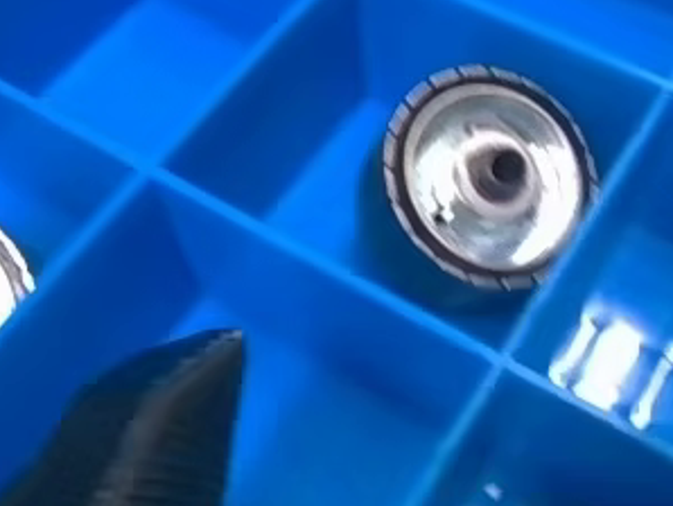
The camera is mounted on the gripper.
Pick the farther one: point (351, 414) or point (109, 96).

point (109, 96)

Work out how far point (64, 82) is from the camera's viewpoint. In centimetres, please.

17.9 cm

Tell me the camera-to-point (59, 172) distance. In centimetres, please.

14.6 cm

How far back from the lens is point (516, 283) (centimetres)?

13.1 cm

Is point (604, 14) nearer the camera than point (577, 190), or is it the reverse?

point (577, 190)

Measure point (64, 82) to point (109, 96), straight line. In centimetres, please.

1.2 cm

